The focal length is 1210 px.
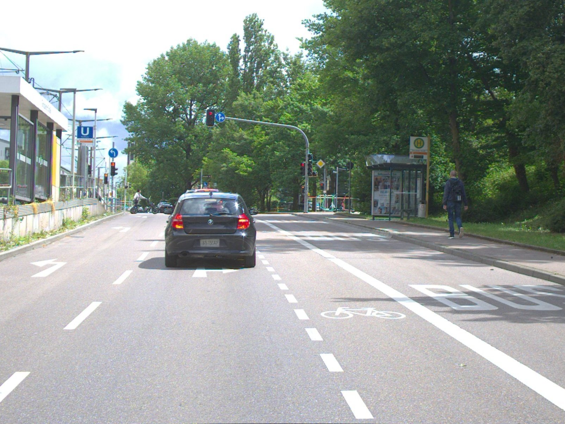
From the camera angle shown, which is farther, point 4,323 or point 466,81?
point 466,81

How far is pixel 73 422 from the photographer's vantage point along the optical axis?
7.79 meters

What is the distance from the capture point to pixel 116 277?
20.3 metres

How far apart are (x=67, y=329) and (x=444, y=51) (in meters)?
43.1

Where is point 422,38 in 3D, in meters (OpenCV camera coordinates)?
(5.24, -6.43, 45.10)

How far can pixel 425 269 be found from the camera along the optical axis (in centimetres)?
2319

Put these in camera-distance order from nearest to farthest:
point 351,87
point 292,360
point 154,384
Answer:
point 154,384, point 292,360, point 351,87

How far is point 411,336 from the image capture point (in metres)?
12.5

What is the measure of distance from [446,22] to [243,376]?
36516mm

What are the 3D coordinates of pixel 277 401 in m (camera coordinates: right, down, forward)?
(-0.04, 1.34, 8.64)

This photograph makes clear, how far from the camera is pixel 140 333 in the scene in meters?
12.6

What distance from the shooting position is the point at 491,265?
2452 centimetres

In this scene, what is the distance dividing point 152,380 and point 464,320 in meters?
5.57

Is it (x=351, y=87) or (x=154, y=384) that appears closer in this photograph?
(x=154, y=384)

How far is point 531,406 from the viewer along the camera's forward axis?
8596 millimetres

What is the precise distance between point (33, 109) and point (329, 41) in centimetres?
2672

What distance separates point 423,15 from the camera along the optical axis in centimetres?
4543

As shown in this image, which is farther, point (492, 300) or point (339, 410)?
point (492, 300)

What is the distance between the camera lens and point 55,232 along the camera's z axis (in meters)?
34.7

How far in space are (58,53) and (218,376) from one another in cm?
6546

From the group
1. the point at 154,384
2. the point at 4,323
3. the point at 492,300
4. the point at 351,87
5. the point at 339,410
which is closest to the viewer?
the point at 339,410

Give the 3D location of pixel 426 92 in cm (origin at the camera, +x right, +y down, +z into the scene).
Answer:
(549, -451, 4610)

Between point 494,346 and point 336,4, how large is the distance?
5260 centimetres
